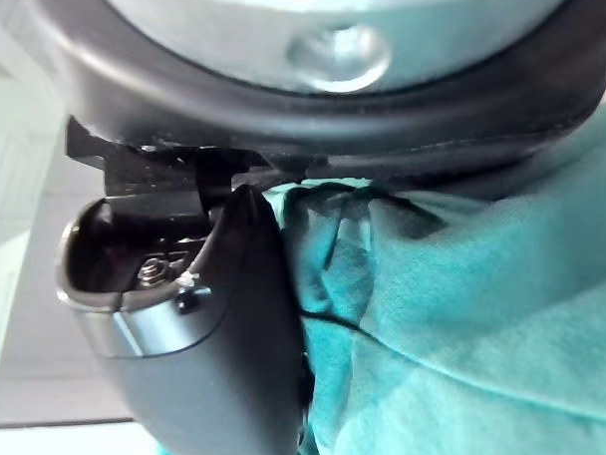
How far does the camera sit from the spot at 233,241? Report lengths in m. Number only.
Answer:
0.063
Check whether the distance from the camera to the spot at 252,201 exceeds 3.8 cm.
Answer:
Yes
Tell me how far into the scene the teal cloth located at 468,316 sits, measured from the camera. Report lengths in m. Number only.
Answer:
0.062
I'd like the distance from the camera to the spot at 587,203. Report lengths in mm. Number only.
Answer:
61
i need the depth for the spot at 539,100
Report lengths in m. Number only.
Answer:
0.050
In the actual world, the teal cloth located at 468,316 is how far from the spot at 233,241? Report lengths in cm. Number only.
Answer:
5.2
